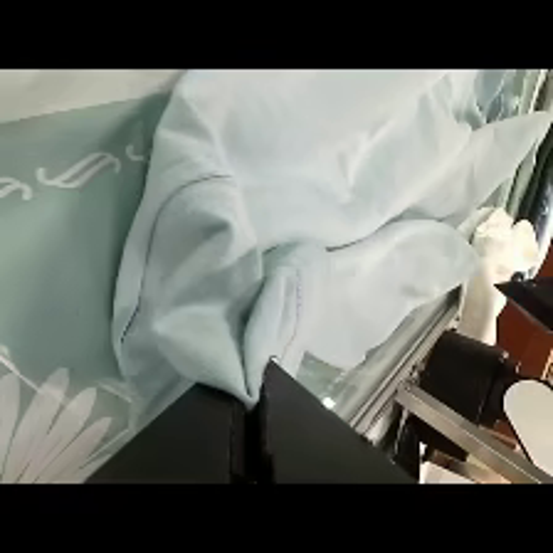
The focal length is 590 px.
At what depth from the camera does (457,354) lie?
0.659 meters

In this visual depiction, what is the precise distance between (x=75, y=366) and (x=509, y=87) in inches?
22.68

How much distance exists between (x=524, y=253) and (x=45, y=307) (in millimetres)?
738

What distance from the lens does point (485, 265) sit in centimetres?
71.9

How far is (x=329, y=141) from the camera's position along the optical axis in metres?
0.285

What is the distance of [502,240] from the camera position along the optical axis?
29.02 inches

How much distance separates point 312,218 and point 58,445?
6.05 inches

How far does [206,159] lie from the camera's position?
204 mm

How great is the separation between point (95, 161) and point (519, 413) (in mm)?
548

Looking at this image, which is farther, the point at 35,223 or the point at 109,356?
the point at 109,356

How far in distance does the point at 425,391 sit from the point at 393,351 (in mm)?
106

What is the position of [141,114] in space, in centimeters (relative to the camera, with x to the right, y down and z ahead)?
(-3.9, -5.7, 19.8)

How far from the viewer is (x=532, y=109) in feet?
2.512

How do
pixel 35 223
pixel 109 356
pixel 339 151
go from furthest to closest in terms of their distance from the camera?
pixel 339 151 → pixel 109 356 → pixel 35 223

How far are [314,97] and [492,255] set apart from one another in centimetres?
52.5

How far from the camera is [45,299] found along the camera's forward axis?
190mm

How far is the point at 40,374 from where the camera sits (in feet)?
0.651

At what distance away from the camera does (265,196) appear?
0.260 meters

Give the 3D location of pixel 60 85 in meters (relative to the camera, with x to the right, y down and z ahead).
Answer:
(-0.056, -0.057, 0.167)

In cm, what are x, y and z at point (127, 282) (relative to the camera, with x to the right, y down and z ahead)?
(-4.6, -0.1, 20.9)

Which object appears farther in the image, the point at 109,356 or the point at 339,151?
the point at 339,151

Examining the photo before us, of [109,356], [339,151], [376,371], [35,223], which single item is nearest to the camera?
[35,223]

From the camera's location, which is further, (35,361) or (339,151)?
(339,151)
